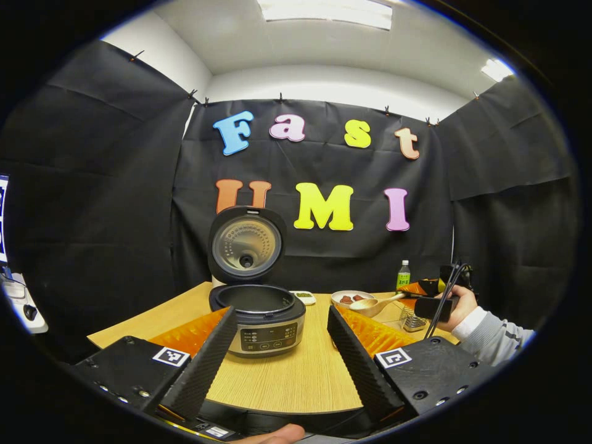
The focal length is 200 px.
Find which of the rice cooker at (261, 320) and point (234, 86) lies farther from the camera.
1: point (234, 86)
2: the rice cooker at (261, 320)

1

distance from camera to point (409, 180)?
1: 112 centimetres
2: 56 centimetres
3: 14 centimetres
4: 28 centimetres

1

Who is nearer to the camera, point (322, 308) or point (301, 264)?
1: point (301, 264)
2: point (322, 308)

2

From this vantage point, how far off is point (350, 248)?
1: 51 centimetres
2: 24 centimetres
3: 110 centimetres
4: 11 centimetres

3

Under 200 centimetres from the camera, point (138, 301)?
1: No
2: Yes

2

Depth of point (295, 328) from the viewer?
1: 59 centimetres
2: 36 centimetres

2

How much distance lies between the rice cooker at (261, 320) and point (322, 308), point to point?
1: 45 centimetres
2: 27 centimetres

1

